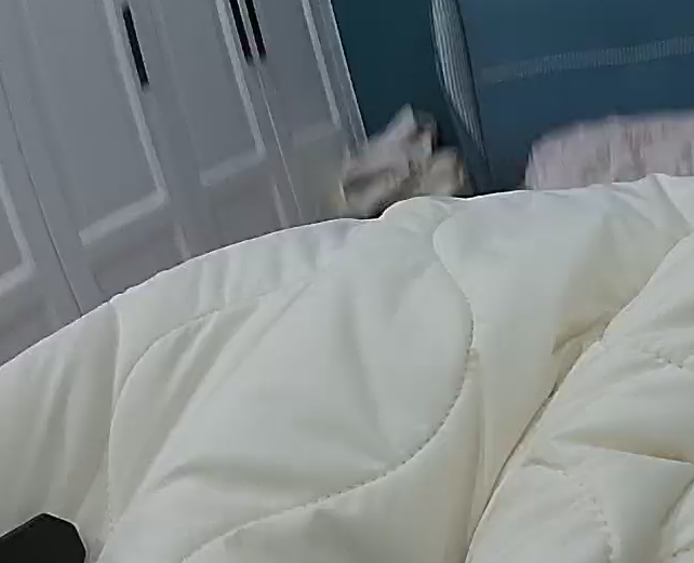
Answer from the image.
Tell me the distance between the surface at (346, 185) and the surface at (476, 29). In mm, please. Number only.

607

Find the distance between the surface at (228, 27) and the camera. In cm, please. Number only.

183.2

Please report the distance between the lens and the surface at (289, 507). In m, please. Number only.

0.127

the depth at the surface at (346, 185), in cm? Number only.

207.9

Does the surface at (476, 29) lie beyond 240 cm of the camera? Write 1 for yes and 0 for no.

0

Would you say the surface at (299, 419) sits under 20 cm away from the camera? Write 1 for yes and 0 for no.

1

